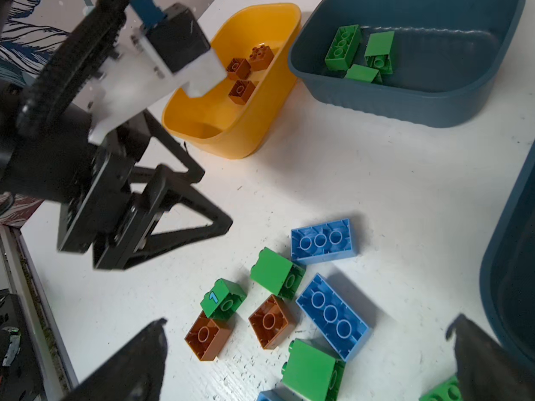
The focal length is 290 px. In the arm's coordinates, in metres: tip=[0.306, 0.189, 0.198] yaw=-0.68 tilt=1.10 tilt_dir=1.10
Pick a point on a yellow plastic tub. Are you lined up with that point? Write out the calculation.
Yellow plastic tub: pixel (231, 138)
Where the gripper would land if lowered vertically: (395, 359)
Offset right in the image ≈ -0.156 m
Offset up in the image ≈ 0.225 m
Image right, in the arm's axes = (cos(yaw), sin(yaw)) = (cos(-0.68), sin(-0.68)) = (0.778, -0.629)
Image up, in the arm's axes = (-sin(yaw), cos(yaw)) = (0.629, 0.778)
Move = offset right * image right + offset up * image up = -0.156 * (0.778, -0.629) + 0.225 * (0.629, 0.778) = (0.020, 0.273) m
Target = tip + move = (0.306, 0.189) + (0.020, 0.273) = (0.326, 0.462) m
Distance to move = sqrt(0.020^2 + 0.273^2) = 0.274 m
Lined up (within 0.02 m)? 0.274 >= 0.02, so no
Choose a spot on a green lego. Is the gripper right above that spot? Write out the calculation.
Green lego: pixel (311, 370)
Where the gripper would land if lowered vertically: (395, 359)
Offset right in the image ≈ -0.063 m
Offset up in the image ≈ -0.007 m
Image right, in the arm's axes = (cos(yaw), sin(yaw)) = (cos(-0.68), sin(-0.68)) = (0.778, -0.629)
Image up, in the arm's axes = (-sin(yaw), cos(yaw)) = (0.629, 0.778)
Move = offset right * image right + offset up * image up = -0.063 * (0.778, -0.629) + (-0.007) * (0.629, 0.778) = (-0.053, 0.034) m
Target = tip + move = (0.306, 0.189) + (-0.053, 0.034) = (0.253, 0.223) m
Distance to move = sqrt((-0.053)^2 + 0.034^2) = 0.063 m
Lined up (within 0.02 m)? 0.063 >= 0.02, so no
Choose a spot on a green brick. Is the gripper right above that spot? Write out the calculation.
Green brick: pixel (222, 300)
Where the gripper would land if lowered vertically: (395, 359)
Offset right in the image ≈ -0.159 m
Offset up in the image ≈ 0.050 m
Image right, in the arm's axes = (cos(yaw), sin(yaw)) = (cos(-0.68), sin(-0.68)) = (0.778, -0.629)
Image up, in the arm's axes = (-sin(yaw), cos(yaw)) = (0.629, 0.778)
Move = offset right * image right + offset up * image up = -0.159 * (0.778, -0.629) + 0.050 * (0.629, 0.778) = (-0.092, 0.139) m
Target = tip + move = (0.306, 0.189) + (-0.092, 0.139) = (0.214, 0.328) m
Distance to move = sqrt((-0.092)^2 + 0.139^2) = 0.167 m
Lined up (within 0.02 m)? 0.167 >= 0.02, so no
